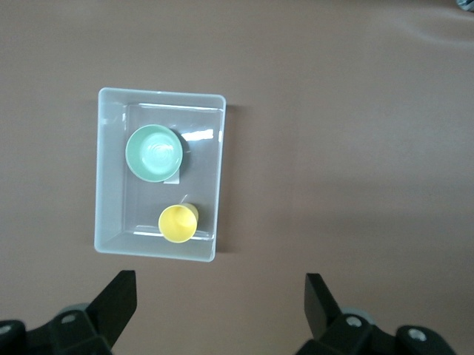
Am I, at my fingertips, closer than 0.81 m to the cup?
yes
